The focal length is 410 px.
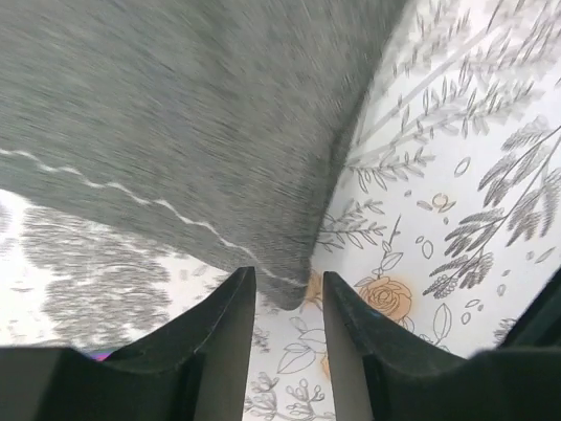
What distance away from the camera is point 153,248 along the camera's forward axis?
0.671ft

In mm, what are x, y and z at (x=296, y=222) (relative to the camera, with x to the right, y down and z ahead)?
(8, 6, 187)

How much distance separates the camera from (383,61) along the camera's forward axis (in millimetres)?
159

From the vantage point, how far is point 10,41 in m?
0.177

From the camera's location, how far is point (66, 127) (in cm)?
18.7

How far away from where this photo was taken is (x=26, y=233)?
0.697ft

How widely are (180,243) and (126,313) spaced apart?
5.7 cm

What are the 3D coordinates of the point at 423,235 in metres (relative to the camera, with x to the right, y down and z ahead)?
(0.064, 0.011, 0.181)

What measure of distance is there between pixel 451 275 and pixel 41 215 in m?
0.202

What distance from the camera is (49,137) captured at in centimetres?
19.0

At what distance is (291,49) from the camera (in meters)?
0.161

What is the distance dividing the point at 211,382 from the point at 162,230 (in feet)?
0.450

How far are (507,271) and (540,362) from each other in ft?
0.562

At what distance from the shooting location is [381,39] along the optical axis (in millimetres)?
155

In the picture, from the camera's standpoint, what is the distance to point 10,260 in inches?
8.68

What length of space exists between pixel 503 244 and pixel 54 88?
20.8 cm

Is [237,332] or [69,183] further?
[69,183]

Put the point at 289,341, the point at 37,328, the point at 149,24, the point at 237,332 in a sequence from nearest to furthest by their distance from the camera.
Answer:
1. the point at 237,332
2. the point at 149,24
3. the point at 289,341
4. the point at 37,328

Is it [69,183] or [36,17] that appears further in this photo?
[69,183]

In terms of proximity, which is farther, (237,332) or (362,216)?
(362,216)

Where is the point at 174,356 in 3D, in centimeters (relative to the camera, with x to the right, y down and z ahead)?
(-1.9, 2.6, 7.1)

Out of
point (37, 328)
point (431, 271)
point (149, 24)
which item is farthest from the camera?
point (37, 328)

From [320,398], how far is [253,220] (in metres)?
0.112
